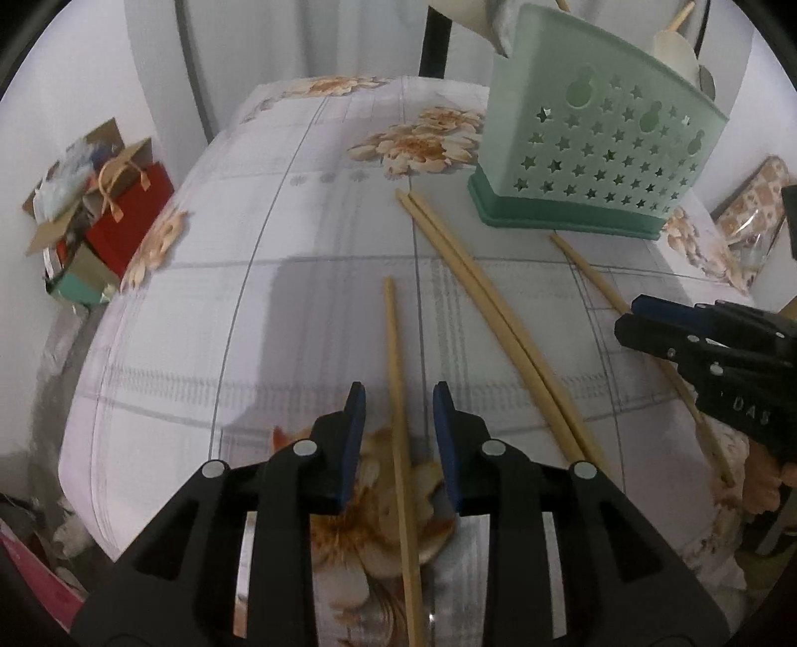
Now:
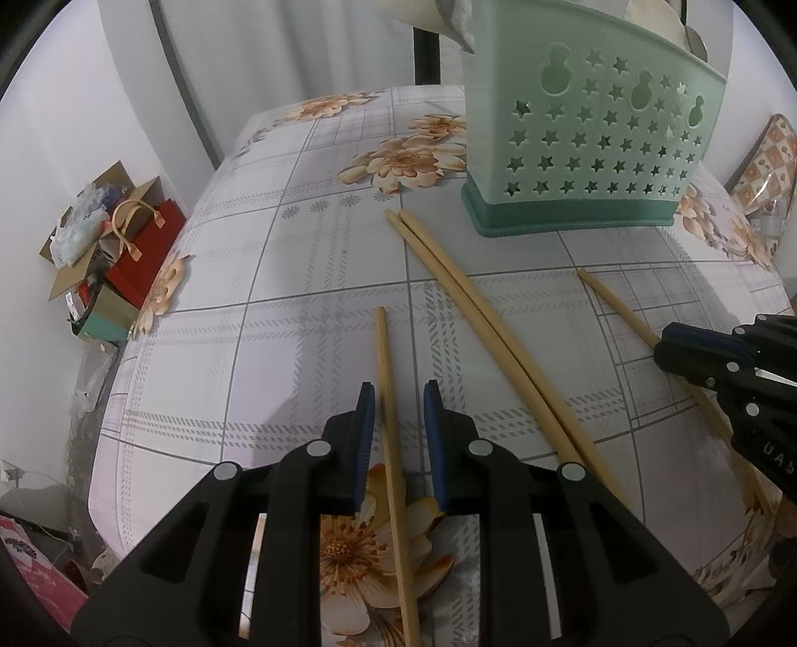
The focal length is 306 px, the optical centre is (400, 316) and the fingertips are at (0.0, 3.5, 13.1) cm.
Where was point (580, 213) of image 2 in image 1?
[577, 216]
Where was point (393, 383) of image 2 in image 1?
[401, 349]
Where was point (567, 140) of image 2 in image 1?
[577, 149]
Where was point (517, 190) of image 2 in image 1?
[525, 187]
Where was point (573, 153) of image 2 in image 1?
[580, 160]
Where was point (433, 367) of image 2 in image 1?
[438, 337]
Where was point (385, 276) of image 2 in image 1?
[393, 250]
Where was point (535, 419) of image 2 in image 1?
[532, 396]
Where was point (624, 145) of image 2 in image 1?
[626, 161]
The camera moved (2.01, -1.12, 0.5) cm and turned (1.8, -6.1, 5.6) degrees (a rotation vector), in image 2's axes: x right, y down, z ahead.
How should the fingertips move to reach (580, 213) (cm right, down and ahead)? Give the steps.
In image 1: (577, 216)
Lens distortion: large, but it has little effect on this depth
With the camera's turn undone = (577, 216) rotated by (-1.8, 6.1, -5.6) degrees = (610, 201)
Parallax in x = 610 - 580 = 30 px
Pixels from centre = 610 - 400 = 210 px
Depth = (focal length · move right - pixels from centre · move ahead) / parallax = (306 · 2.01 - 210 · 0.5) / 30 = (615.06 - 105) / 30 = 510.06 / 30 = 17.0 cm
Right of the camera ≈ 12.0 cm
Down from the camera ≈ -6.8 cm
From the fingertips = (right, down, depth) - fingertips = (12.0, -6.8, 17.0) - (0.0, 3.5, 13.1) = (12.0, -10.3, 3.9) cm
Between the fingers? no
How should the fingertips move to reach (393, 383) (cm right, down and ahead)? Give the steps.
In image 1: (401, 349)
Lens distortion: small
With the camera's turn undone = (401, 349) rotated by (-1.8, 6.1, -5.6) degrees = (437, 357)
Parallax in x = 437 - 393 = 44 px
Pixels from centre = 437 - 400 = 37 px
Depth = (focal length · move right - pixels from centre · move ahead) / parallax = (306 · 2.01 - 37 · 0.5) / 44 = (615.06 - 18.5) / 44 = 596.56 / 44 = 13.6 cm
Right of the camera = (x - centre x) · depth / focal length = (393 - 400) · 13.6 / 306 = -0.3 cm
Down from the camera = (y - centre y) · depth / focal length = (383 - 316) · 13.6 / 306 = 3.0 cm
From the fingertips = (right, down, depth) - fingertips = (-0.3, 3.0, 13.6) - (0.0, 3.5, 13.1) = (-0.3, -0.5, 0.5) cm
Between the fingers? maybe
